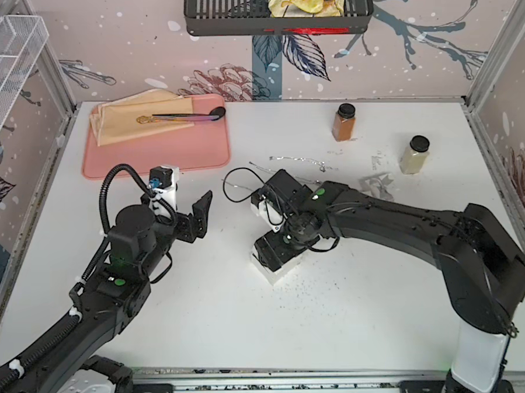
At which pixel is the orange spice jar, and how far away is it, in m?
(344, 125), 1.104 m
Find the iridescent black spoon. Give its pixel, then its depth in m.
(219, 113), 1.189 m
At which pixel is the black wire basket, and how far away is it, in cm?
(218, 3), 95.5 cm
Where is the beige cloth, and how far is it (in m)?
(114, 122), 1.185 m
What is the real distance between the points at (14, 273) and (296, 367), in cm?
65.4
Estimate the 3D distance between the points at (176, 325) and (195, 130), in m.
0.500
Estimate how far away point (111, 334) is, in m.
0.579
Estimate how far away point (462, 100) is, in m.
1.260
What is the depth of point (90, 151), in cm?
112.1
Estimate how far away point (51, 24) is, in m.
1.069
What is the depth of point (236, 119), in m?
1.185
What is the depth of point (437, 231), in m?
0.518
